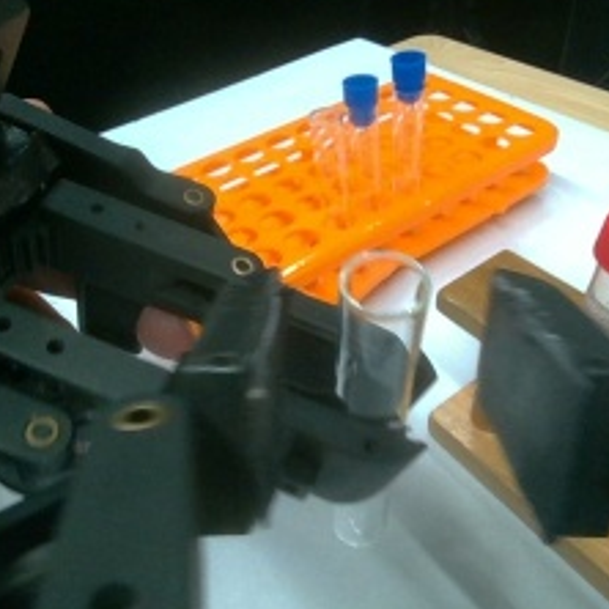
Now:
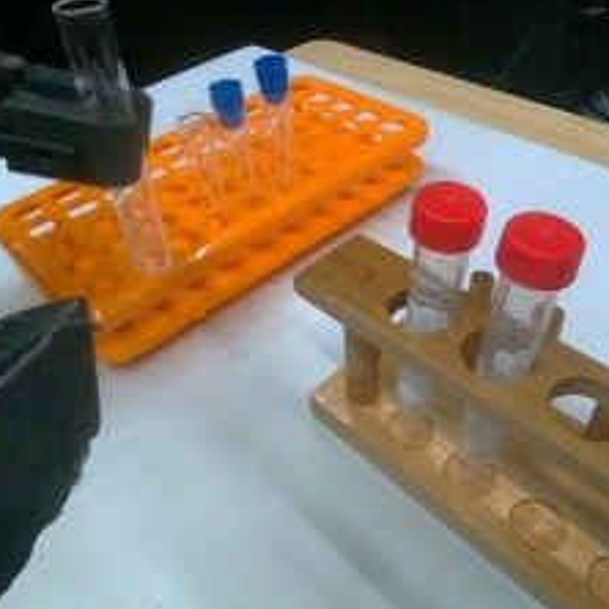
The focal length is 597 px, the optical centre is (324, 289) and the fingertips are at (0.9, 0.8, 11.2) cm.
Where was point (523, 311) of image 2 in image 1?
out of view
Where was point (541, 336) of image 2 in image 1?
out of view
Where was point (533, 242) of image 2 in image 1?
out of view
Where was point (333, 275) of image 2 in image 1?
[480, 294]
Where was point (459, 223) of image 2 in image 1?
out of view
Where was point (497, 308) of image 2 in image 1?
out of view
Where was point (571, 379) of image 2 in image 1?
out of view
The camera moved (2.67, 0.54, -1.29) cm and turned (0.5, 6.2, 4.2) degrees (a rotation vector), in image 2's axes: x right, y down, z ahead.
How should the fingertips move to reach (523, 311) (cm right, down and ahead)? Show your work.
Same point in image 1: out of view, so can't triangulate
Depth by eye ≈ 15.9 cm
Right of the camera = (x - centre x) * depth / focal length = (523 - 324) * 15.9 / 597 = 5.3 cm
Down from the camera = (y - centre y) * depth / focal length = (311 - 289) * 15.9 / 597 = 0.6 cm
Offset = (right, down, depth) - fingertips = (5.3, 0.6, 15.9) - (0.9, 0.8, 11.2) = (4.4, -0.2, 4.7) cm
Would the fingertips close on that exact spot? no
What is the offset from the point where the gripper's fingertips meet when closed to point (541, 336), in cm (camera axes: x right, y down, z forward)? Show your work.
Same point in image 1: out of view, so can't triangulate
Depth by eye ≈ 16.9 cm
Right of the camera = (x - centre x) * depth / focal length = (541 - 324) * 16.9 / 597 = 6.1 cm
Down from the camera = (y - centre y) * depth / focal length = (336 - 289) * 16.9 / 597 = 1.3 cm
Offset = (right, down, depth) - fingertips = (6.1, 1.3, 16.9) - (0.9, 0.8, 11.2) = (5.2, 0.5, 5.7) cm
Would the fingertips close on that exact spot? no
